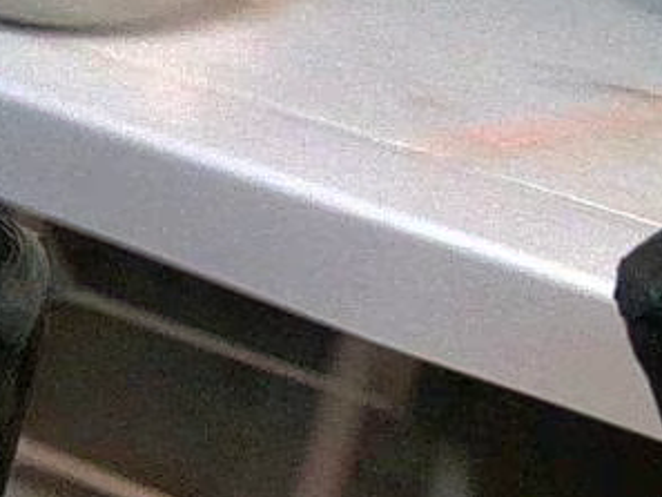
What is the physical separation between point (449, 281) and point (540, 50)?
4.93 inches

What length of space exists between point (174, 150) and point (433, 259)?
0.236ft

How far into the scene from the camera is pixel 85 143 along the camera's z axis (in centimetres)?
23.9

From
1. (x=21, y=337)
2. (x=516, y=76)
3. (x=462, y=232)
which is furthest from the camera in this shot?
(x=516, y=76)

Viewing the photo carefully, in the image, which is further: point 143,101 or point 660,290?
point 143,101

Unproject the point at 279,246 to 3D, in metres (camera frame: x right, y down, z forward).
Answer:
(-0.014, -0.001, 0.236)

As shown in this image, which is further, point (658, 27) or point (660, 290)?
point (658, 27)

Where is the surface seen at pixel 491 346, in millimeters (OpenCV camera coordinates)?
(40, 24, 230)

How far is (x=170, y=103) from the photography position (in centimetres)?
24.9

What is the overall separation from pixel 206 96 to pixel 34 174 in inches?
2.10

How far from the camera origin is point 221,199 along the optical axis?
9.26 inches

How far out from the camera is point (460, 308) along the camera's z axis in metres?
0.228

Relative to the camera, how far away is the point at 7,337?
0.275 feet

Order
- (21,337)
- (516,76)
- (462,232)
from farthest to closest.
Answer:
(516,76) > (462,232) > (21,337)

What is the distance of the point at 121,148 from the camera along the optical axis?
0.237 m

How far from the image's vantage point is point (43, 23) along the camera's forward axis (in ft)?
0.895

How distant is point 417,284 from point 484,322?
1.9 cm

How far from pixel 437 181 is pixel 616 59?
118mm

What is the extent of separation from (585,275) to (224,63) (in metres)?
0.125

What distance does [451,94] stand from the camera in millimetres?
279

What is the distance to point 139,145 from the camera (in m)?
0.235

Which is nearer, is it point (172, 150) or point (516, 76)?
point (172, 150)

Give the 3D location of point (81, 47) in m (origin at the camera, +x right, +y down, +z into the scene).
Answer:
(-0.075, -0.061, 0.266)
